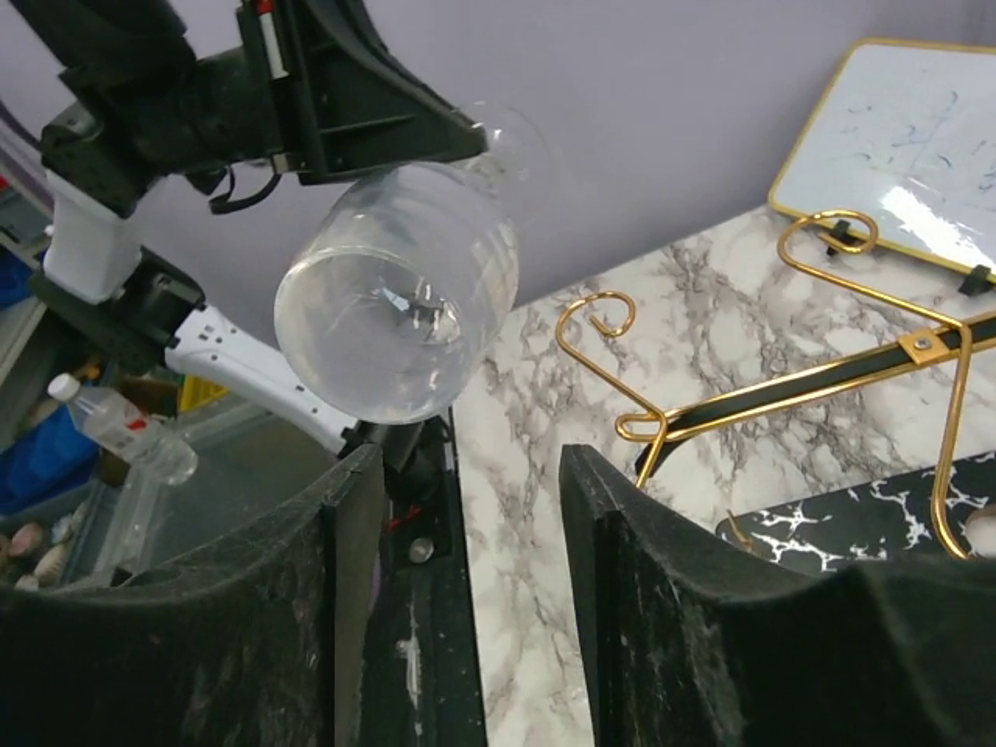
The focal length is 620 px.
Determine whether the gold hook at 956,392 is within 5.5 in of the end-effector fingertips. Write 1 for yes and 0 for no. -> 0
